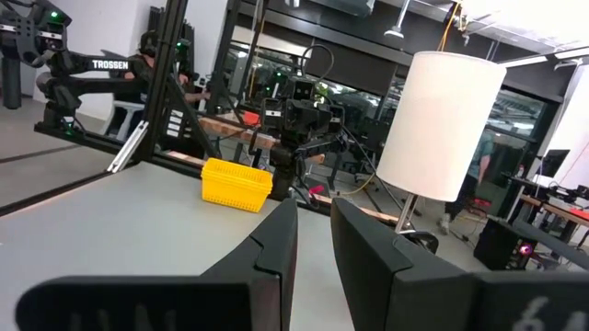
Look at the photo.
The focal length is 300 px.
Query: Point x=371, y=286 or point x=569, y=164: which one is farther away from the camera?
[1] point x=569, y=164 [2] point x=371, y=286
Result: [1] point x=569, y=164
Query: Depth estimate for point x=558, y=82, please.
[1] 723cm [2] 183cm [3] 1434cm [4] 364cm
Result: [4] 364cm
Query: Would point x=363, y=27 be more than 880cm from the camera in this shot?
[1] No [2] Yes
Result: [1] No
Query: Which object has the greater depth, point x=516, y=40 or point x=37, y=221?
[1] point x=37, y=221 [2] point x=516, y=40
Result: [2] point x=516, y=40
